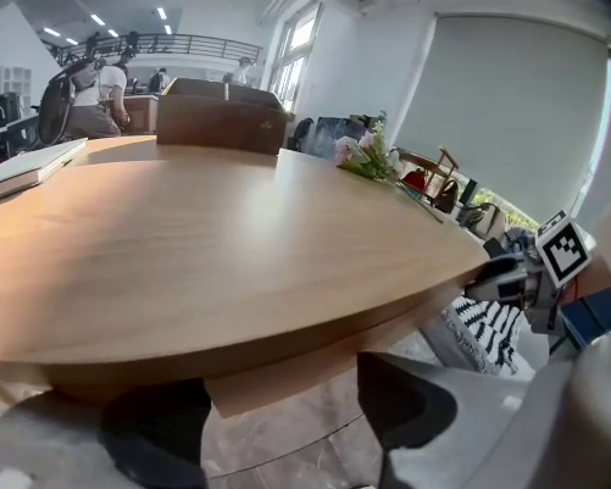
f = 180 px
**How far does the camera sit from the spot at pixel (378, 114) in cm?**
174.1 centimeters

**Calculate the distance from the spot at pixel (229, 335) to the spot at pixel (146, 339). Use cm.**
1.6 centimeters

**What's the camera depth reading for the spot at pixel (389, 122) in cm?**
165.5 centimeters

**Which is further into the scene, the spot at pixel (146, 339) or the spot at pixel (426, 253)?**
the spot at pixel (426, 253)

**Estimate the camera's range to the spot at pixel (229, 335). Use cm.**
3.1 centimeters

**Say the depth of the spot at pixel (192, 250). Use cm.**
4.6 centimeters

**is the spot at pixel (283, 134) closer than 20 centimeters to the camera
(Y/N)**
N

